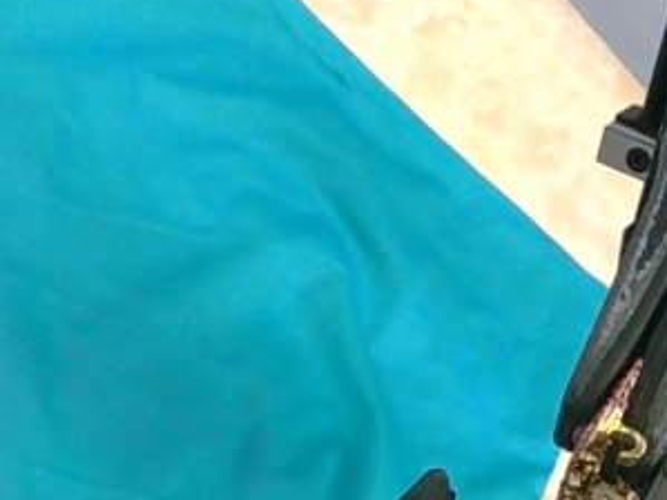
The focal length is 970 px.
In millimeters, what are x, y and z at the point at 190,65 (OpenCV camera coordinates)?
(-66, -89, 517)

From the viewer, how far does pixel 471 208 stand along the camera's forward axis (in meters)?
0.562

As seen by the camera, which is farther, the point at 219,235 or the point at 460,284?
the point at 460,284

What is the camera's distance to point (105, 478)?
0.393 metres

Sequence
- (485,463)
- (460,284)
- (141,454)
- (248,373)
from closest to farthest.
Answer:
(141,454) < (248,373) < (485,463) < (460,284)

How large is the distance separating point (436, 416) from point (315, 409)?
0.065 metres

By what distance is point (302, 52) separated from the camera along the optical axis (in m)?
0.557

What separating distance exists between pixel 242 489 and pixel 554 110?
1.195ft

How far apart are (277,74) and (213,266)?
128mm

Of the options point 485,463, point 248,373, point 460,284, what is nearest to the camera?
point 248,373

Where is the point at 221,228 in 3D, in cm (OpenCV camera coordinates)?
(-4.9, -0.9, 47.7)

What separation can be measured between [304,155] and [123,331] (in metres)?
0.144

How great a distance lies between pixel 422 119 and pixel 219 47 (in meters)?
0.122

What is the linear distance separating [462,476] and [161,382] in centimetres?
14.8

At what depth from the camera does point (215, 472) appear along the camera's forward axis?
412 millimetres

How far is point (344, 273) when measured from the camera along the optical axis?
0.496 m

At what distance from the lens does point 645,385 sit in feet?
0.444

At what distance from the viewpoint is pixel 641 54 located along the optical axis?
2.370 feet

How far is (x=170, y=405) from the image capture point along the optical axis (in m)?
0.420

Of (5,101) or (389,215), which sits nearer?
(5,101)

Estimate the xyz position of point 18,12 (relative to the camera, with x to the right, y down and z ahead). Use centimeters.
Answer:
(-13.3, -10.3, 48.3)

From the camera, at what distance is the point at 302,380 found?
45.4 centimetres

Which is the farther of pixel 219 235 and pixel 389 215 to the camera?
pixel 389 215
